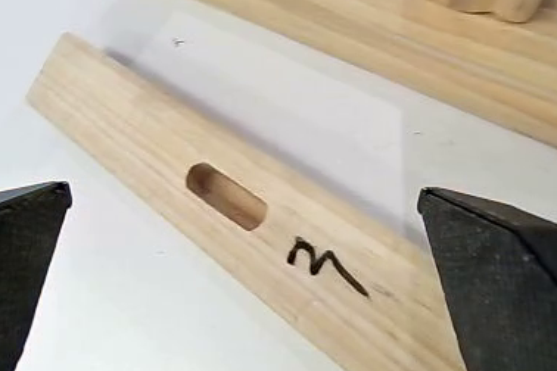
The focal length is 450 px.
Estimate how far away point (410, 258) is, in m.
0.11
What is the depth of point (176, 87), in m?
0.19
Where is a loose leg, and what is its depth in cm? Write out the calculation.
Location: (286, 230)
Edges: (256, 295), (340, 197)
Size in the image = sqrt((340 - 256)^2 + (295 - 197)^2) = 129 px
Real size ≈ 3.6 cm
Distance from the camera = focal length * real size / size in the image = 450 * 3.6 / 129 = 12.6 cm
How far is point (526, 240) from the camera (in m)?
0.07
